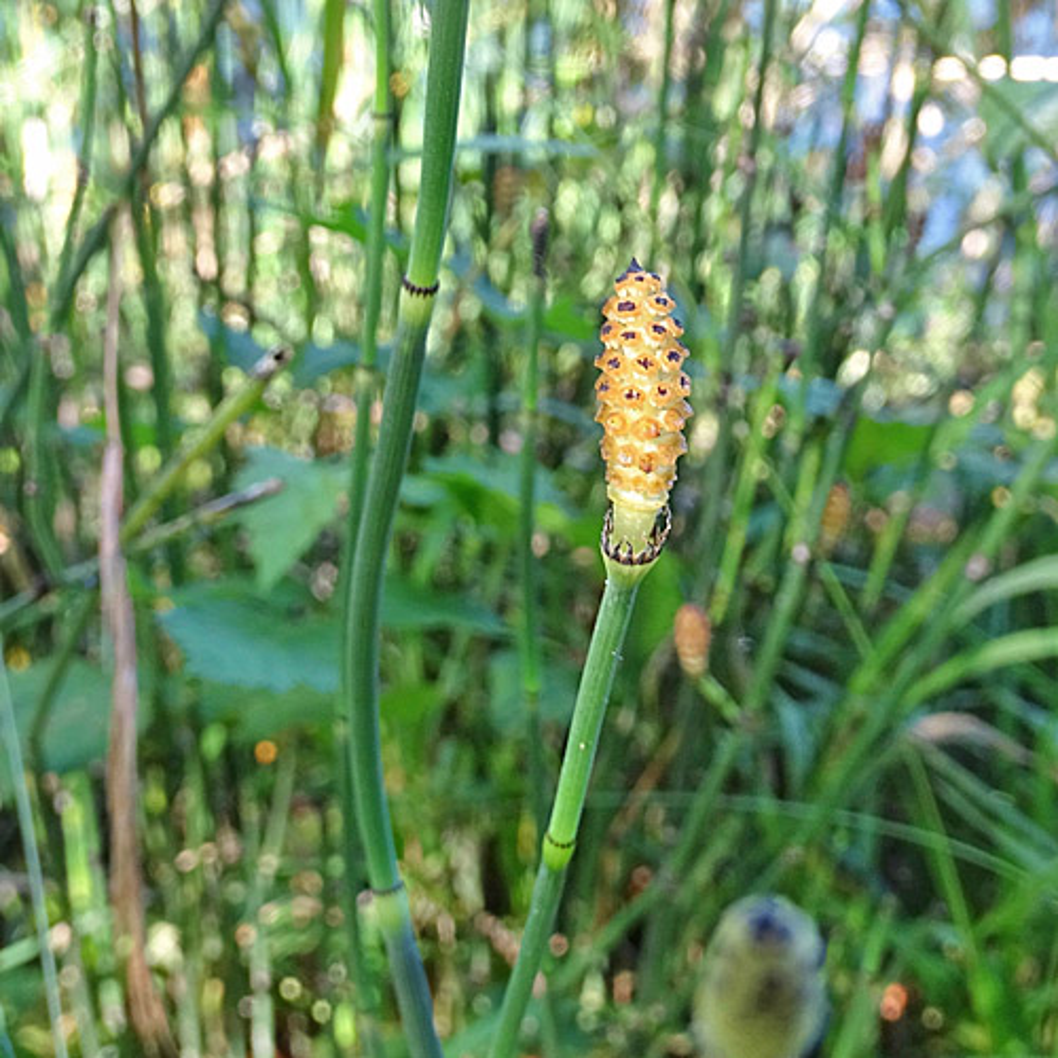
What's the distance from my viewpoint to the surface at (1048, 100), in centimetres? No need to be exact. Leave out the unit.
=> 26
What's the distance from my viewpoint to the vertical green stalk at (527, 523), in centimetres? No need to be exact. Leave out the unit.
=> 24
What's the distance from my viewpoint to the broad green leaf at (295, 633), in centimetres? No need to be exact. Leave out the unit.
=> 29
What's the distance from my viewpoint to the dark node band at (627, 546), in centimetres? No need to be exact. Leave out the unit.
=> 16
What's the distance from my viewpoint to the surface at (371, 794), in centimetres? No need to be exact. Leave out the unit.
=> 17
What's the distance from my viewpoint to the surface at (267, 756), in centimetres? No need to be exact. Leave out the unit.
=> 35
